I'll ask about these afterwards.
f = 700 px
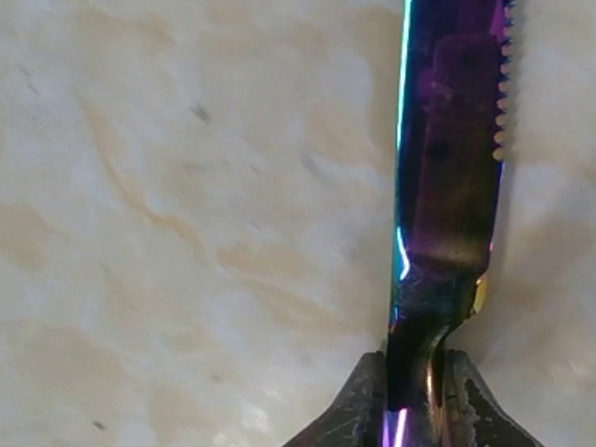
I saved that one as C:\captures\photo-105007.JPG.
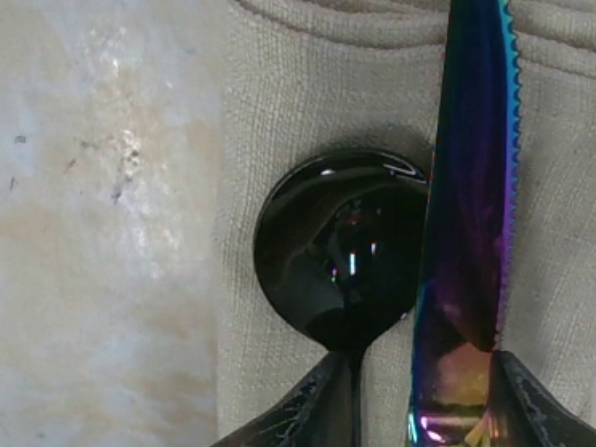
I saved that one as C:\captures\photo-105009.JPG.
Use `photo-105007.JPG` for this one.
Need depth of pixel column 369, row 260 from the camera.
136 mm
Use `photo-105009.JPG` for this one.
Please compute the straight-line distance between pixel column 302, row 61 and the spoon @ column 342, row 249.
37 mm
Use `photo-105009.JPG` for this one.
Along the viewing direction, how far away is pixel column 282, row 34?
123 mm
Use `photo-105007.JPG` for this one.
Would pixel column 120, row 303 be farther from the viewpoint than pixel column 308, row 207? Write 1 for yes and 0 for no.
1
